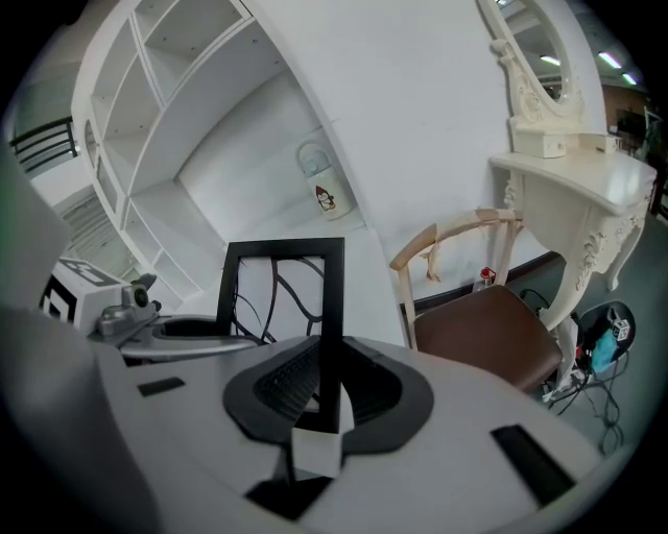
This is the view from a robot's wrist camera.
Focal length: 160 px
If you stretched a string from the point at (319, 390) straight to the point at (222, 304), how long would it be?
115 mm.
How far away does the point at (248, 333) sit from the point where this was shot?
123 mm.
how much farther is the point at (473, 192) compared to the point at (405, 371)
380 mm.
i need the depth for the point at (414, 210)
524 mm.
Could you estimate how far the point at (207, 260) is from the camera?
607 mm.
